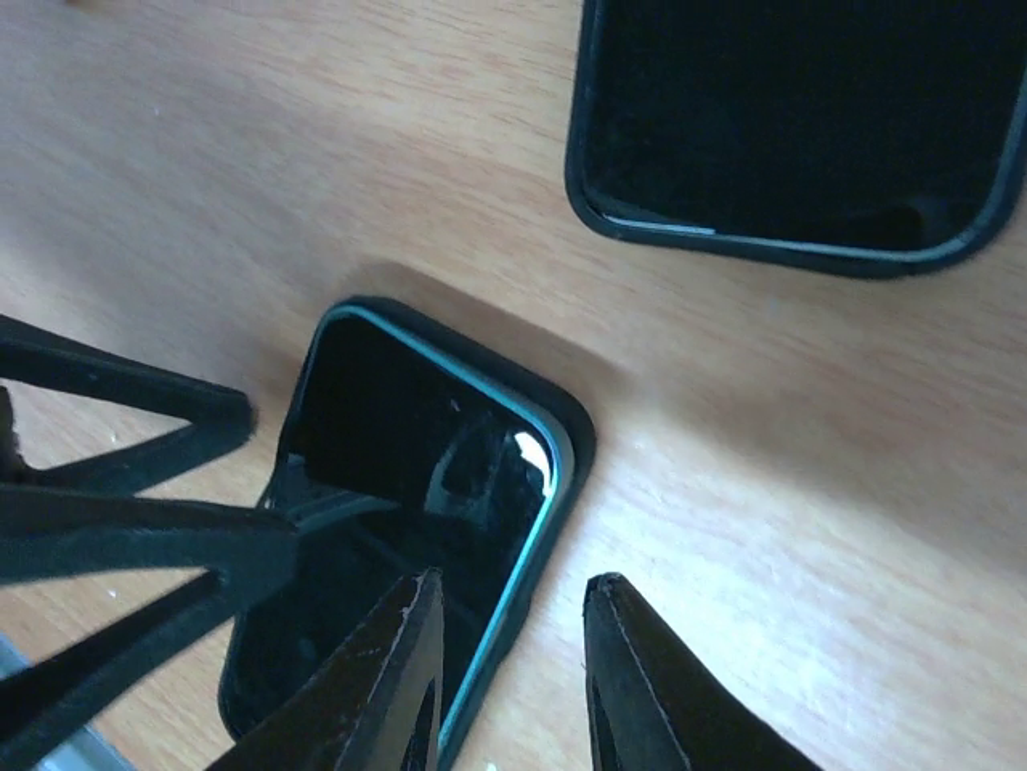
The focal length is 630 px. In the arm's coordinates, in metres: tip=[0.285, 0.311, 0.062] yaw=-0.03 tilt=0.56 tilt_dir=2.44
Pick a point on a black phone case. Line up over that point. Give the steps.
Black phone case: at (548, 394)
Spot straight below the gripper: (616, 508)
Gap right in the picture ≈ -0.014 m
Gap up in the picture ≈ 0.026 m
Picture right, in the arm's axes = (cos(yaw), sin(yaw)) = (cos(-0.03), sin(-0.03)) = (1.000, -0.030)
Picture up, in the arm's axes = (-sin(yaw), cos(yaw)) = (0.030, 1.000)
Move = gap right * picture right + gap up * picture up = -0.014 * (1.000, -0.030) + 0.026 * (0.030, 1.000) = (-0.013, 0.026) m
Target = tip + move = (0.285, 0.311) + (-0.013, 0.026) = (0.272, 0.337) m
Distance to move = sqrt((-0.013)^2 + 0.026^2) = 0.029 m
Lined up before the move (within 0.02 m)? 0.029 >= 0.02, so no
